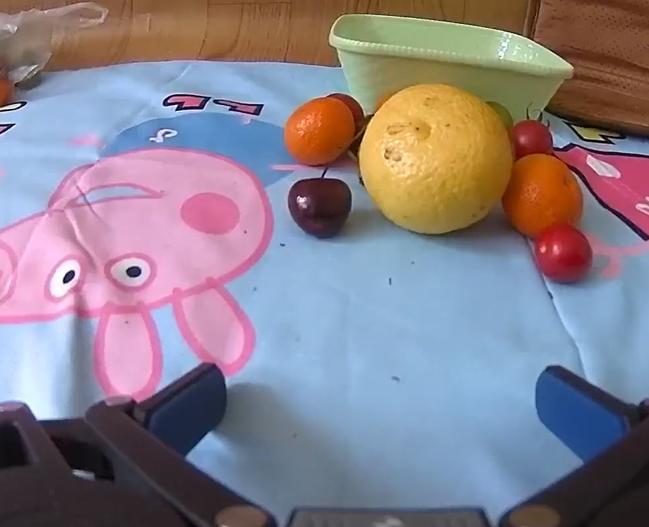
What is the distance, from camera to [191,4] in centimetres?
45.8

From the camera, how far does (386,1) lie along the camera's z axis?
1.476 ft

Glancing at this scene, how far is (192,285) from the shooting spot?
0.192 metres

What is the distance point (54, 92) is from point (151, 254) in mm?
287

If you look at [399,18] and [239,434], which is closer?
[239,434]

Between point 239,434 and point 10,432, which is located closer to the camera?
point 10,432

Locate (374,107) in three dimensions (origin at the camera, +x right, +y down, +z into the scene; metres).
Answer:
(0.032, -0.106, 0.323)

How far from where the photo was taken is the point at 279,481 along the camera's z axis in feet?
0.429

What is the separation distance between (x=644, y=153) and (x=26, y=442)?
15.63 inches

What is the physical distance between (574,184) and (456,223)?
64mm

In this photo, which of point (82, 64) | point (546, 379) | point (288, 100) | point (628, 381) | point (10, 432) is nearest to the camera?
point (10, 432)

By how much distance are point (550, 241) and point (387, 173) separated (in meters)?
0.074

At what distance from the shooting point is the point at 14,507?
5.6cm

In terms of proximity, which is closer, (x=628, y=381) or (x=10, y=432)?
(x=10, y=432)

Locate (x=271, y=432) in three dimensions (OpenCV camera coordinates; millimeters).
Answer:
(-17, 51, 144)

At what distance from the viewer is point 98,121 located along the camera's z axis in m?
0.322

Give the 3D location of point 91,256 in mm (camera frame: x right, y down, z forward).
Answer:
(-104, -3, 203)

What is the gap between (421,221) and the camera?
203mm

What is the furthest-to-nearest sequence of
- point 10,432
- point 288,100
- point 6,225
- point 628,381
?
1. point 288,100
2. point 6,225
3. point 628,381
4. point 10,432

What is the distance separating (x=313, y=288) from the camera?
0.630ft

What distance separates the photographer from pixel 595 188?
0.856 ft

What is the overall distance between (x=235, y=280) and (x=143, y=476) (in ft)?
0.414

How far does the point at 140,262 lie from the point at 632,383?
0.201 meters
